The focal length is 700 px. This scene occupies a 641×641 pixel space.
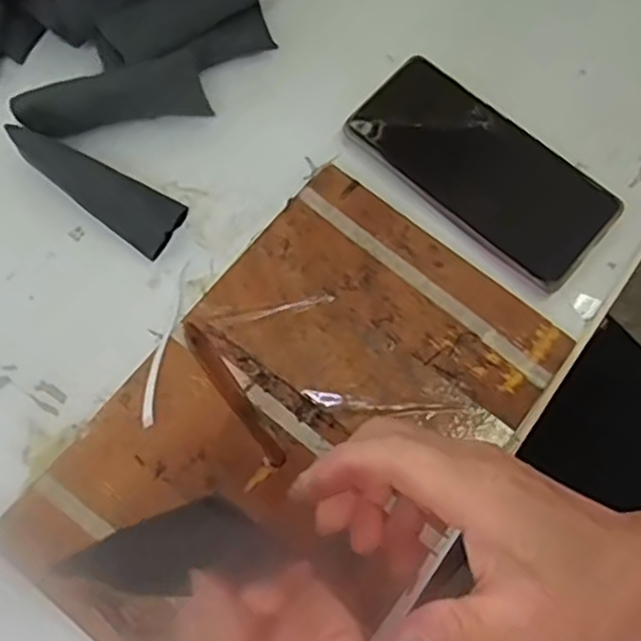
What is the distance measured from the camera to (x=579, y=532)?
0.234 meters

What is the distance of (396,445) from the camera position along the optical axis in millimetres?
247

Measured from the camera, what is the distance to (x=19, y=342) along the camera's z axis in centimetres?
39.4

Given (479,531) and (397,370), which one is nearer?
(479,531)

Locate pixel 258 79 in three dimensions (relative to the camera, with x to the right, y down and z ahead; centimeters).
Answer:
(-3.9, -15.2, 43.7)

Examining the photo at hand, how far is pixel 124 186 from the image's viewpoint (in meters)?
0.408

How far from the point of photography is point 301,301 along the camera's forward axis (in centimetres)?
39.1

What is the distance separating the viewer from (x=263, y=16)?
447mm

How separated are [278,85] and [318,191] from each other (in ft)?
0.264

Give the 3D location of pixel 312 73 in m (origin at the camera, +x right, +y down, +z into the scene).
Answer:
(-0.005, -0.159, 0.445)

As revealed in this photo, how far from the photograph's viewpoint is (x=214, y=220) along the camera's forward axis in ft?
1.370

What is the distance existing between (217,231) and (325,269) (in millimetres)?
71

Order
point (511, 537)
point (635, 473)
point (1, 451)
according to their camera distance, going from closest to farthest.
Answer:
1. point (511, 537)
2. point (1, 451)
3. point (635, 473)

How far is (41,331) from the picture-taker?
397mm

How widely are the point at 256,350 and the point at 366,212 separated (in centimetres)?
10.4

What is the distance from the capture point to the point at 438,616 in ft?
0.723

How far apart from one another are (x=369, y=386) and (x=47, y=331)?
0.184 m

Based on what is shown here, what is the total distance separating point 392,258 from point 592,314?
12.1 cm

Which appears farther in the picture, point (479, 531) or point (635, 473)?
point (635, 473)

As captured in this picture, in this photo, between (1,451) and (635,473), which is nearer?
(1,451)

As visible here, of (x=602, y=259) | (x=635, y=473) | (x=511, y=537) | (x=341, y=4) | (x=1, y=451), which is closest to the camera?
(x=511, y=537)

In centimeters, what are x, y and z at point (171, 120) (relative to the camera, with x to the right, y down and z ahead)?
(-9.1, -12.3, 42.7)

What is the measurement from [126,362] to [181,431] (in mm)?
55
